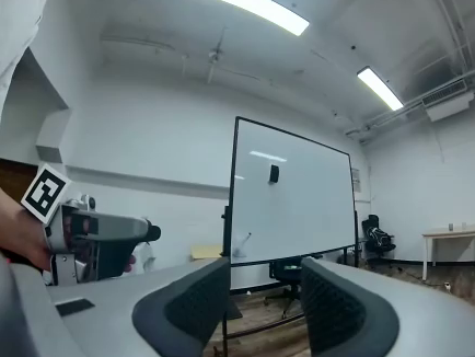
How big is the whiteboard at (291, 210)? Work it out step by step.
Actual size ≈ 91.7 cm
Edges: (291, 133), (291, 257)
Size in the image = 257 − 133 = 124 px
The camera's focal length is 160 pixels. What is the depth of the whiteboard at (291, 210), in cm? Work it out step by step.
Depth = focal length × actual size / size in the image = 160 × 91.7 / 124 = 118.3 cm
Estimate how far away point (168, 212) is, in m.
1.894
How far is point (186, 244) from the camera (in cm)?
192.0
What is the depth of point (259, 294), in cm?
215.2
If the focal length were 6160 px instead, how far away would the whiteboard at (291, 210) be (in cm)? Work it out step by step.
Depth = focal length × actual size / size in the image = 6160 × 91.7 / 124 = 4555.4 cm
